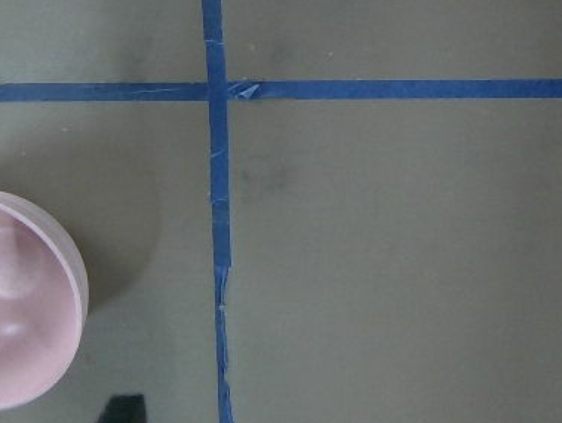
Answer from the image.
Operator: Please report the distance between the lens and point (82, 135). (Unit: m)
Robot: Around 0.376 metres
Operator: Looking at this photo, what's the depth of point (39, 211), in m?
Robot: Around 0.376 metres
Operator: Could you estimate how far point (326, 290) is from the camera, in m?
Robot: Around 0.395 metres
Operator: What's the distance to point (119, 31) from the camera position, in m?
Robot: Around 0.356 metres
Operator: How much distance separates the camera from point (165, 166), in m?
Robot: Around 0.379 metres
